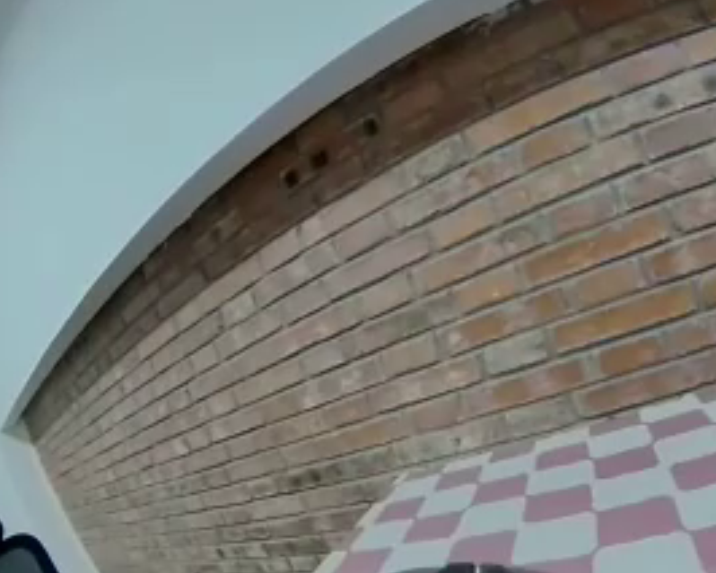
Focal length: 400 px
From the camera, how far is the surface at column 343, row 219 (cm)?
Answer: 77.7 centimetres.
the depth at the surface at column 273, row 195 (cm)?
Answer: 86.1 centimetres.
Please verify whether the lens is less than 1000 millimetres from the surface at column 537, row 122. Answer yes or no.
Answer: Yes.
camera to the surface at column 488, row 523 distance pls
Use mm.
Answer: 424 millimetres.
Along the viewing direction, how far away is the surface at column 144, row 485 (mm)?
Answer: 1312 millimetres.
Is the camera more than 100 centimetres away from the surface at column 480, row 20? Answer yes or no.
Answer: No.
